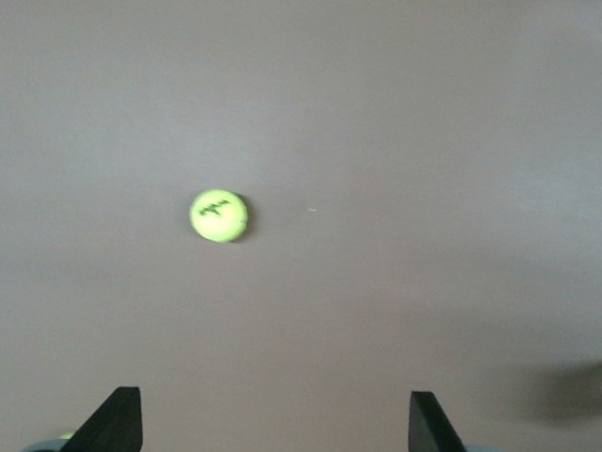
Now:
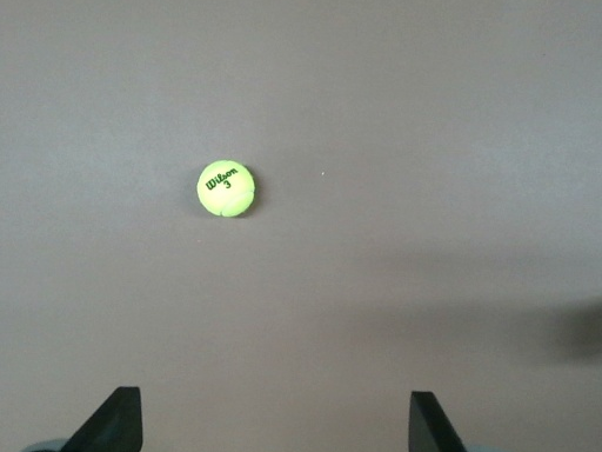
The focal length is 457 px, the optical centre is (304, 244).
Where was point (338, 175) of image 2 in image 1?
[327, 213]
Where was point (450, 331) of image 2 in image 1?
[421, 374]
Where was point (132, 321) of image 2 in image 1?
[127, 324]
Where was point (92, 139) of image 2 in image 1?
[109, 157]
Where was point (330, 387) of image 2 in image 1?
[300, 411]
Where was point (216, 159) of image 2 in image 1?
[211, 187]
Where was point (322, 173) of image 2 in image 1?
[313, 209]
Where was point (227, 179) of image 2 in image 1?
[218, 209]
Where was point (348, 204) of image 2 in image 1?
[334, 241]
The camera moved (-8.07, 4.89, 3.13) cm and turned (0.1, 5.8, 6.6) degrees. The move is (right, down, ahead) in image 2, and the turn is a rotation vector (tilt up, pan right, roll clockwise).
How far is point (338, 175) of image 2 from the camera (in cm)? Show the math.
Same point in image 1: (327, 213)
Lens distortion: small
Without the rotation = (327, 213) rotated by (-0.1, -5.8, -6.6) degrees = (277, 214)
Parallax in x = 277 - 338 = -61 px
Pixels from centre = 277 - 304 = -27 px
Depth = (focal length * move right - pixels from centre * move ahead) / parallax = (457 * (-8.07) - (-27) * 3.13) / (-61) = (-3687.99 - (-84.51)) / (-61) = -3603.48 / (-61) = 59.1 cm
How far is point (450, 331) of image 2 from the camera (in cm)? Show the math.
Same point in image 1: (421, 374)
Lens distortion: small
Without the rotation = (421, 374) rotated by (-0.1, -5.8, -6.6) degrees = (387, 361)
Parallax in x = 387 - 450 = -63 px
Pixels from centre = 387 - 304 = 83 px
Depth = (focal length * move right - pixels from centre * move ahead) / parallax = (457 * (-8.07) - 83 * 3.13) / (-63) = (-3687.99 - 259.79) / (-63) = -3947.78 / (-63) = 62.7 cm
